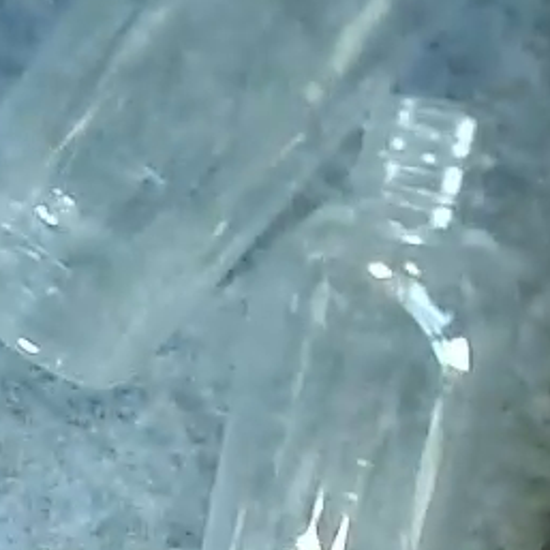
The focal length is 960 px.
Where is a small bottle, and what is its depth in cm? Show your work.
Position in the image: (371, 332)
Edges: (234, 403), (456, 458)
Size in the image = √((456 - 234)² + (458 - 403)²) = 229 px
True size ≈ 4.4 cm
Depth = focal length × true size / size in the image = 960 × 4.4 / 229 = 18.4 cm
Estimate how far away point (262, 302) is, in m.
0.174
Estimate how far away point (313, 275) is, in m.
0.171
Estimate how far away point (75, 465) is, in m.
0.189
